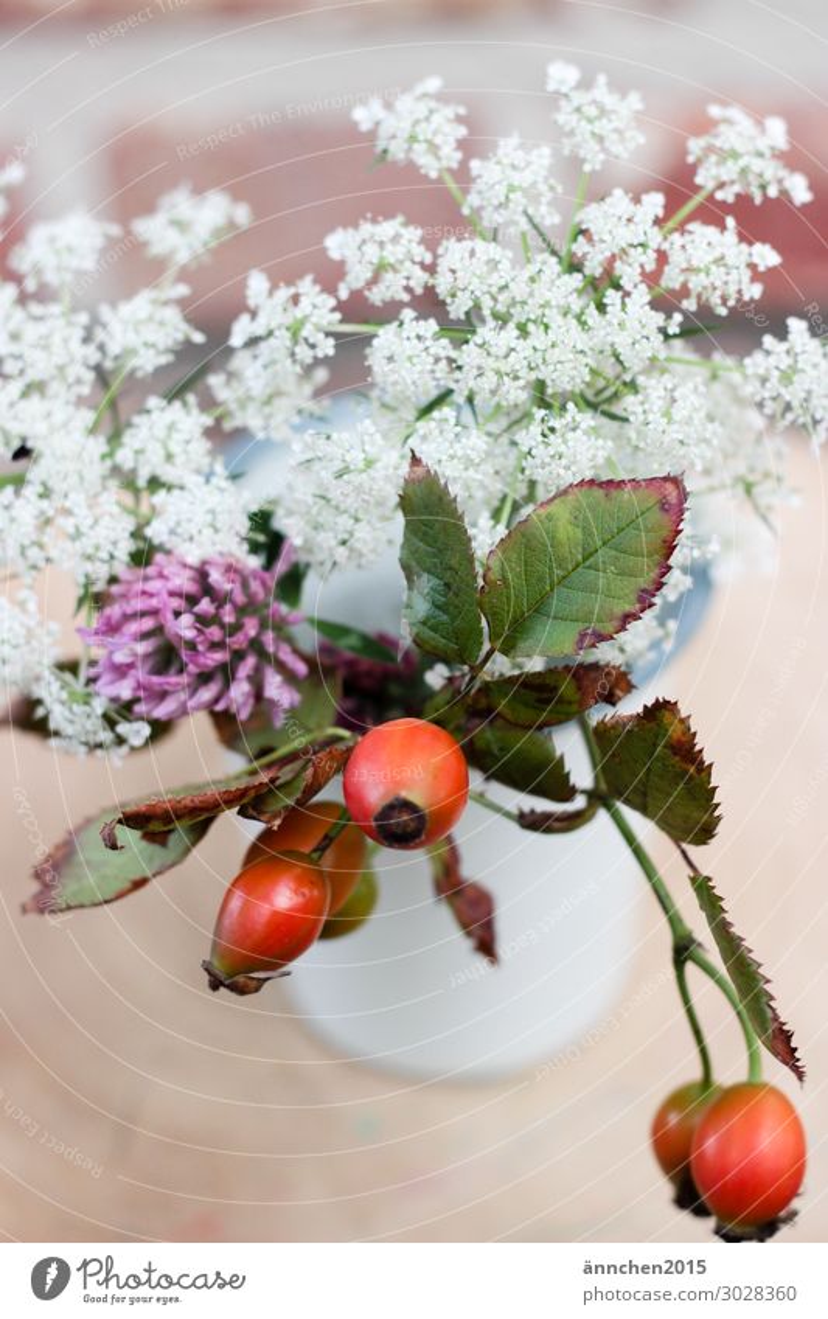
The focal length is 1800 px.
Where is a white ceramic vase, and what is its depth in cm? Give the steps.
Location: (421, 939)
Opposite edges: (389, 556), (496, 1074)
Span in pixels = √((496 - 389)² + (1074 - 556)²) = 529 px
Real span ≈ 9.8 cm
Distance from the camera = focal length · real span / span in pixels = 1800 · 9.8 / 529 = 33.3 cm
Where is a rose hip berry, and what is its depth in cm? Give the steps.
Location: (749, 1159)
Opposite edges: (743, 1238), (754, 1083)
Span in pixels = √((754 - 743)² + (1238 - 1083)²) = 155 px
Real span ≈ 2.0 cm
Distance from the camera = focal length · real span / span in pixels = 1800 · 2.0 / 155 = 23.2 cm
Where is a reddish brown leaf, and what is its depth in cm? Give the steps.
Location: (232, 793)
Opposite edges: (101, 833), (347, 755)
Span in pixels = √((347 - 101)² + (833 - 755)²) = 258 px
Real span ≈ 3.2 cm
Distance from the camera = focal length · real span / span in pixels = 1800 · 3.2 / 258 = 22.3 cm
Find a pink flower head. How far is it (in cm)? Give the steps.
Location: (196, 640)
Opposite edges: (83, 634), (300, 656)
Span in pixels = √((300 - 83)² + (656 - 634)²) = 218 px
Real span ≈ 3.1 cm
Distance from the camera = focal length · real span / span in pixels = 1800 · 3.1 / 218 = 25.6 cm
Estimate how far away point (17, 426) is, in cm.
26.1
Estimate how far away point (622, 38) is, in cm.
35.9
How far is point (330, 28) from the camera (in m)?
0.347
